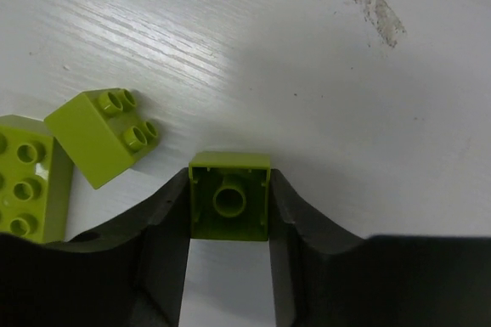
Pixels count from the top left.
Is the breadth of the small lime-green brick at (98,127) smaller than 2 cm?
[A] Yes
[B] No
[B]

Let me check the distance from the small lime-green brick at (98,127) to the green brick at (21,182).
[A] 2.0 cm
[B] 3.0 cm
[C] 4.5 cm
[C]

